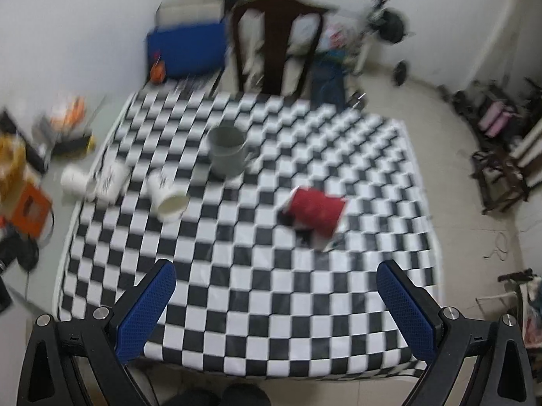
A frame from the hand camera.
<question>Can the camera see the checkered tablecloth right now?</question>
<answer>Yes.</answer>
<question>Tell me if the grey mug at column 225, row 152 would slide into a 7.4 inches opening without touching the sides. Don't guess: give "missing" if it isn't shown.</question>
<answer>Yes.</answer>
